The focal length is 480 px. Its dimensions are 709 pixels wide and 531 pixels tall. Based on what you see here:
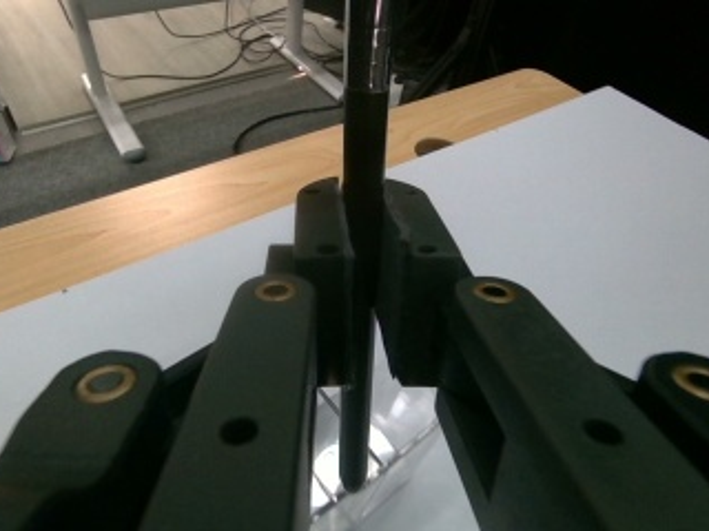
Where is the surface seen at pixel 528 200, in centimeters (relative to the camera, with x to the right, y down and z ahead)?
(14.5, -5.5, 41.0)

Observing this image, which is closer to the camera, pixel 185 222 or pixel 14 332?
pixel 14 332

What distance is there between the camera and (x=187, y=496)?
0.153 ft

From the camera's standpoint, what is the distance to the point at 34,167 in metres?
1.295

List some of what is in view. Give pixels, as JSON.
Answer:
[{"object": "black pen", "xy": [362, 275]}]

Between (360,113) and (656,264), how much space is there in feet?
1.182

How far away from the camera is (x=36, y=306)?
0.912ft

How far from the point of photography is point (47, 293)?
310 mm

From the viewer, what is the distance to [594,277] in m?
0.357

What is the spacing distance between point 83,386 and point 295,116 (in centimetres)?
167.6

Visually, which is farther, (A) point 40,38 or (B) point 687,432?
(A) point 40,38

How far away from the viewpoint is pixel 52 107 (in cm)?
146.3

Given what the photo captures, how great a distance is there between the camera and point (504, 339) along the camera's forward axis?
0.071 metres

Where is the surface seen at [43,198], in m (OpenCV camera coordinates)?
(-0.819, -0.178, 1.218)

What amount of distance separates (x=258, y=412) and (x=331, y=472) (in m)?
0.191

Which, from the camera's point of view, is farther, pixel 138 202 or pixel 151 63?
pixel 151 63

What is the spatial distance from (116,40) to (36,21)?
1.198ft

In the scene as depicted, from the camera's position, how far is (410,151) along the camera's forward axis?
46.8 cm
